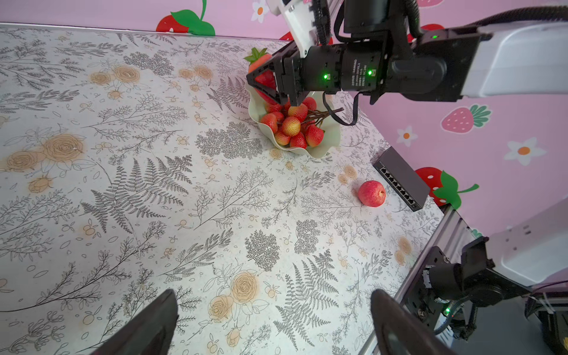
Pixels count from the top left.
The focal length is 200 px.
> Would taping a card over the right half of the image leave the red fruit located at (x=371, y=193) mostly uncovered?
No
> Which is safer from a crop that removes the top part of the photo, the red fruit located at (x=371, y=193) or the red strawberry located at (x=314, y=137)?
The red fruit
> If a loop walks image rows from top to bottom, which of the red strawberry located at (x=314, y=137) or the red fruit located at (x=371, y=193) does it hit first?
The red strawberry
